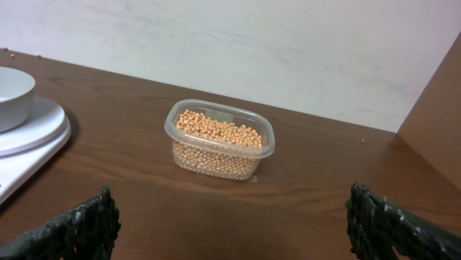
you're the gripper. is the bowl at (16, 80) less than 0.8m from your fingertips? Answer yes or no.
yes
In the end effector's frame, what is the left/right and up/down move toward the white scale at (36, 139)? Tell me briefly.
It's 0.233m to the left and 0.057m down.
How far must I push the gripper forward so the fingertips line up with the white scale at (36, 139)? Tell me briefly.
It's 0.175m.
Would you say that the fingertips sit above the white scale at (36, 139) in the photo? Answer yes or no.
No.
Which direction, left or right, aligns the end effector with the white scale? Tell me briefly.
Left, I think.
